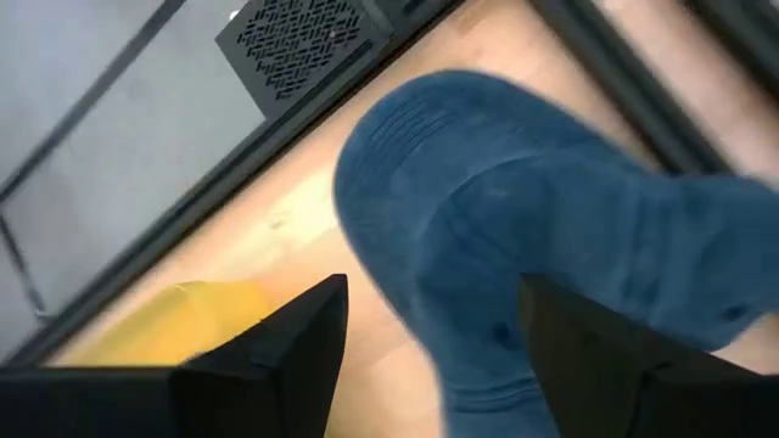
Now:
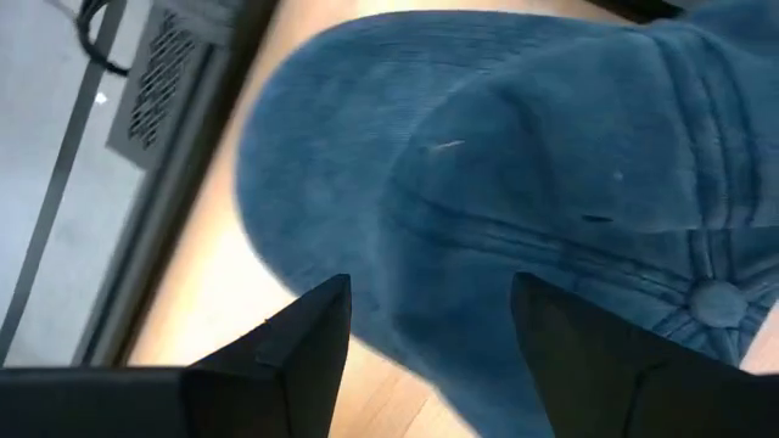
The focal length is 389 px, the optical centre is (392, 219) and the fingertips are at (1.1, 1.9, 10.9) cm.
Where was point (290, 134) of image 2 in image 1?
[400, 131]
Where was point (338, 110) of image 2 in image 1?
[437, 133]
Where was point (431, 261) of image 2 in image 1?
[455, 256]
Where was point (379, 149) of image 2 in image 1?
[453, 172]
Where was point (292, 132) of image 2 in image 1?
[402, 130]
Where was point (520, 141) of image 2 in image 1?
[540, 208]
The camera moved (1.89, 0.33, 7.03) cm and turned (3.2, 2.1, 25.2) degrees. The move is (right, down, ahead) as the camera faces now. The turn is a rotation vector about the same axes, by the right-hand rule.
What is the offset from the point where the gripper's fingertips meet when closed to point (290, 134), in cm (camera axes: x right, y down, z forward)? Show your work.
Match in image 1: (400, 131)
Lens distortion: small
Corrected for the turn = (400, 131) rotated by (-3.2, -2.1, -25.2) degrees = (353, 161)
Shift in x = 353 - 290 = 63 px
Pixels from centre = 353 - 392 = -39 px
Depth = (focal length * move right - pixels from centre * move ahead) / shift = (389 * 1.89 - (-39) * 7.03) / 63 = (735.21 - (-274.17)) / 63 = 1009.38 / 63 = 16.0 cm
Right of the camera = (x - centre x) * depth / focal length = (290 - 392) * 16.0 / 389 = -4.2 cm
Down from the camera = (y - centre y) * depth / focal length = (134 - 219) * 16.0 / 389 = -3.5 cm
Offset = (right, down, depth) - fingertips = (-4.2, -3.5, 16.0) - (1.1, 1.9, 10.9) = (-5.3, -5.4, 5.1) cm
Between the fingers? no
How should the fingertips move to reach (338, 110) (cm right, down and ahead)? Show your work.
Match in image 1: (437, 133)
Lens distortion: small
Corrected for the turn = (437, 133) rotated by (-3.2, -2.1, -25.2) degrees = (387, 147)
Shift in x = 387 - 338 = 49 px
Pixels from centre = 387 - 392 = -5 px
Depth = (focal length * move right - pixels from centre * move ahead) / shift = (389 * 1.89 - (-5) * 7.03) / 49 = (735.21 - (-35.15)) / 49 = 770.36 / 49 = 15.7 cm
Right of the camera = (x - centre x) * depth / focal length = (338 - 392) * 15.7 / 389 = -2.2 cm
Down from the camera = (y - centre y) * depth / focal length = (110 - 219) * 15.7 / 389 = -4.4 cm
Offset = (right, down, depth) - fingertips = (-2.2, -4.4, 15.7) - (1.1, 1.9, 10.9) = (-3.3, -6.3, 4.8) cm
Between the fingers? no
